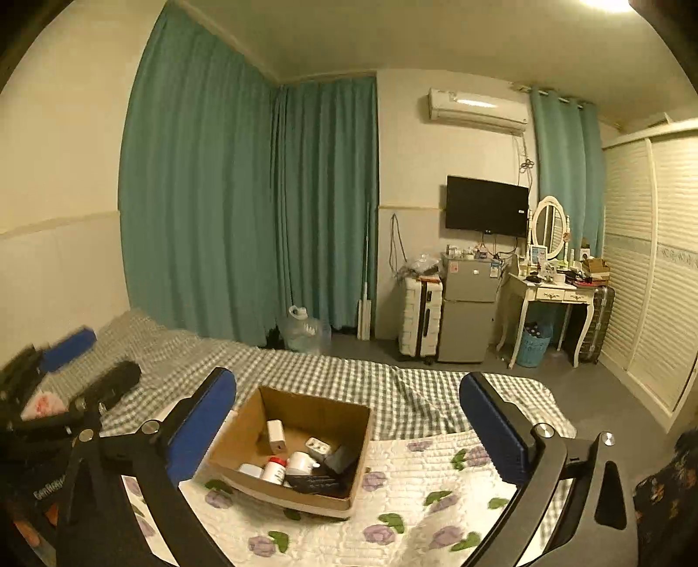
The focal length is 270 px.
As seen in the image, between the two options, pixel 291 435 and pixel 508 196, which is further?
pixel 508 196

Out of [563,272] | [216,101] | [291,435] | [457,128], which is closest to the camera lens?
[291,435]

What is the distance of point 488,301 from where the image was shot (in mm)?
1789

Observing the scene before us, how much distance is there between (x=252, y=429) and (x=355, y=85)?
2604 millimetres

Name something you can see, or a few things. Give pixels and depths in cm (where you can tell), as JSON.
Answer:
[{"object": "clear plastic water jug", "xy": [305, 332]}, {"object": "white hard-shell suitcase", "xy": [419, 317], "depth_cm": 186.7}, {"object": "grey-and-white checked blanket", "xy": [349, 376], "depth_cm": 64.7}, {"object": "oval mirror", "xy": [549, 227]}, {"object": "white air conditioner", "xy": [478, 108], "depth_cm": 160.1}, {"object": "small grey fridge", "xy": [467, 314], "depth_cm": 183.0}]

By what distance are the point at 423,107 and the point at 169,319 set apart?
95.88 inches

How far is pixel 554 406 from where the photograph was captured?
0.442m

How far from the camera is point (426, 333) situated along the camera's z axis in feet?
6.218

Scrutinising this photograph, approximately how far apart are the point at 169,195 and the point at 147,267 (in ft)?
1.294

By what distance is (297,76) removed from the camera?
191.6cm

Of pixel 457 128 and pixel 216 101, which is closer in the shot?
pixel 216 101

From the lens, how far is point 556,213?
1707 mm

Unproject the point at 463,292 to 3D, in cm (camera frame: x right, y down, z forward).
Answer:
(81.2, -0.5, 179.3)

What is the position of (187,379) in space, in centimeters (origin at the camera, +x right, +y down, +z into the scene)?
(-41.1, 21.8, 56.9)

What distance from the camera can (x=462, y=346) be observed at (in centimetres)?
189.1

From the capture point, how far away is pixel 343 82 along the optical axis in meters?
1.908

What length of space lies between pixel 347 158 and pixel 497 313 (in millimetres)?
1855

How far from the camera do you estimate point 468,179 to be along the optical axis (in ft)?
6.080
